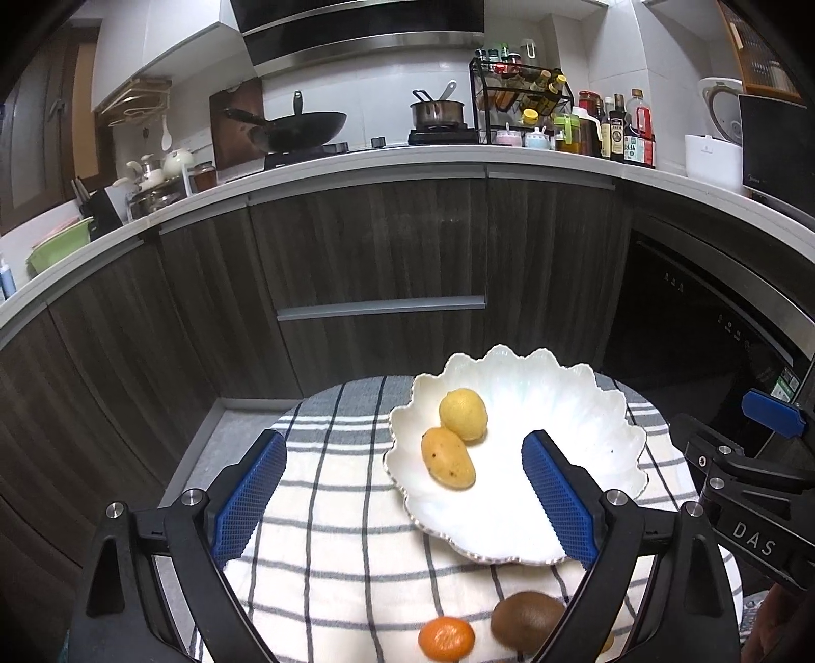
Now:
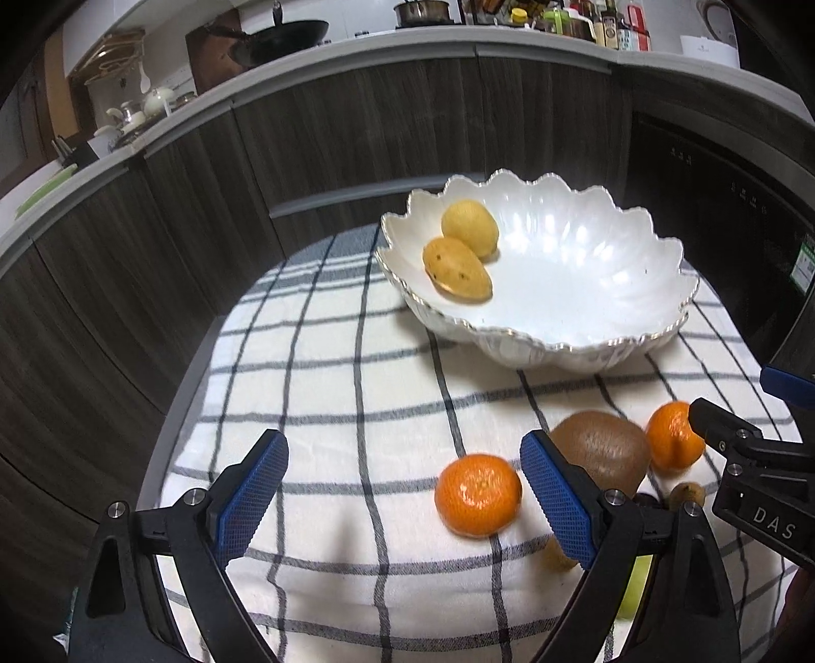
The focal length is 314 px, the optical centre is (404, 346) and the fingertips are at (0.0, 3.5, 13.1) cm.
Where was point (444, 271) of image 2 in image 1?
[437, 468]
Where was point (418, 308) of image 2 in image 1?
[412, 506]
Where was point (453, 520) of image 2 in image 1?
[428, 654]
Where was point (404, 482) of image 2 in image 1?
[397, 624]
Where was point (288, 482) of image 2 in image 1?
[313, 617]
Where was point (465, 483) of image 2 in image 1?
[437, 636]
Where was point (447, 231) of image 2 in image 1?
[444, 421]
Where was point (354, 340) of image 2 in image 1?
[362, 512]
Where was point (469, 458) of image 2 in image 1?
[442, 620]
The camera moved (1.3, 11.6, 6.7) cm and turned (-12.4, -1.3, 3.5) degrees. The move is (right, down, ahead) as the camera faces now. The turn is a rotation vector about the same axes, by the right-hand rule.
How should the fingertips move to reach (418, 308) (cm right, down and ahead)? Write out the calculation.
Same point in image 1: (412, 506)
Lens distortion: too large to triangulate
Depth ~ 19.0 cm
Right of the camera = (x - centre x) * depth / focal length = (418 - 404) * 19.0 / 314 = 0.8 cm
Down from the camera = (y - centre y) * depth / focal length = (308 - 346) * 19.0 / 314 = -2.3 cm
Offset = (right, down, depth) - fingertips = (0.8, -2.3, 19.0) - (0.0, 3.5, 13.1) = (0.8, -5.8, 5.9) cm
Between the fingers? no
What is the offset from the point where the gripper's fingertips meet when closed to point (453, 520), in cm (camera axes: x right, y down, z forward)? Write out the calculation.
Same point in image 1: (428, 654)
Lens distortion: too large to triangulate
Depth ~ 13.7 cm
Right of the camera ~ 2.4 cm
Down from the camera ~ 8.6 cm
Offset = (right, down, depth) - fingertips = (2.4, 8.6, 13.7) - (0.0, 3.5, 13.1) = (2.4, 5.1, 0.6) cm
Between the fingers? no
